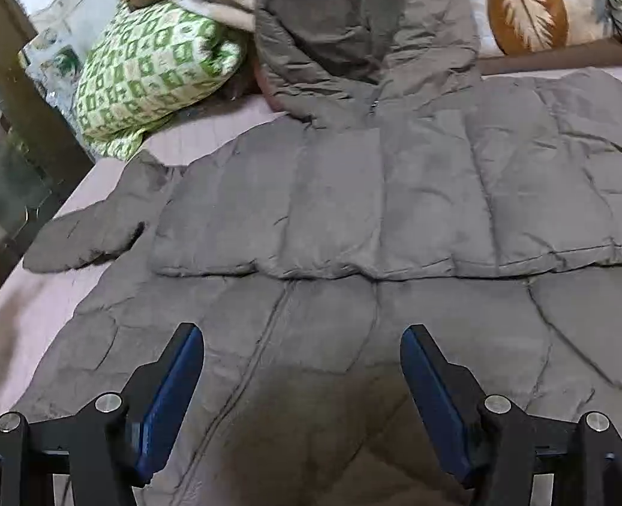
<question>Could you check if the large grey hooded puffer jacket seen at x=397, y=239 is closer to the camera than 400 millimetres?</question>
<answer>yes</answer>
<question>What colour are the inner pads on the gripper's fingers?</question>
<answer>Dark blue</answer>
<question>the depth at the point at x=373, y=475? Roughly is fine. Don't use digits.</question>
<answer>one hundred forty-one millimetres</answer>
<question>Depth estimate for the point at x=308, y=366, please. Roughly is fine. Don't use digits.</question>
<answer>one hundred ninety-nine millimetres</answer>
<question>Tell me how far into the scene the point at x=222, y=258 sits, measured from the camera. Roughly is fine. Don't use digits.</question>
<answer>two hundred seventy-three millimetres</answer>
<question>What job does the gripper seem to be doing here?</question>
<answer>It seems to be folding a jacket laid out on a bed.</answer>
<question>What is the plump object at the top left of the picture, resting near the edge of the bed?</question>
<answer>A patterned pillow or cushion</answer>
